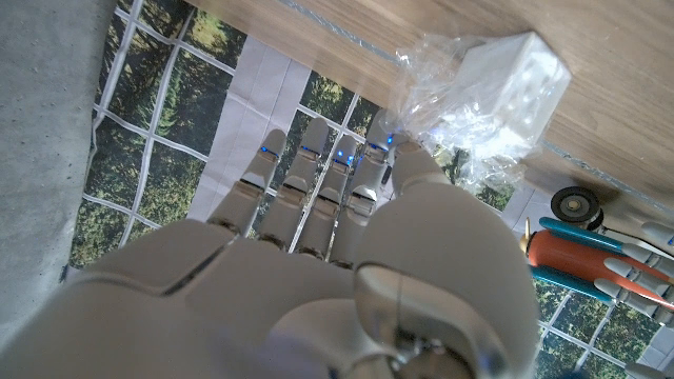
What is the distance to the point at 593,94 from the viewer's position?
176mm

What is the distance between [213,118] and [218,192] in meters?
0.161

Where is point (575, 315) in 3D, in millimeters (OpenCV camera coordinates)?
(637, 296, 637)

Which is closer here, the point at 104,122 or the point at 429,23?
the point at 429,23

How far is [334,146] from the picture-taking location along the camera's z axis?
0.558 meters

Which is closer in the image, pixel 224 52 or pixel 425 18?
pixel 425 18

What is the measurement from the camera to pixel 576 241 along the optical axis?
38.0 cm

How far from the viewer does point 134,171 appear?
0.560 m

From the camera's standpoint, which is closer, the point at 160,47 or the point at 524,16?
the point at 524,16

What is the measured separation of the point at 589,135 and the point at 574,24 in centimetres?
15.7

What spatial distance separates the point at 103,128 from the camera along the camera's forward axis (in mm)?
539

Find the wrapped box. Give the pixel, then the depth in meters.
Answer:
(495, 78), 0.155 meters

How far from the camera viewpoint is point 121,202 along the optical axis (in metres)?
0.580

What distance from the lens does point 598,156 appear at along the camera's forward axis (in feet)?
0.860

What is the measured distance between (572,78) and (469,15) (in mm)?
89

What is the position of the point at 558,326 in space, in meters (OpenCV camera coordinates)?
(0.595, 0.327, 0.641)

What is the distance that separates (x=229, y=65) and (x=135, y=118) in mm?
238

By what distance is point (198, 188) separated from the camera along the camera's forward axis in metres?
0.578
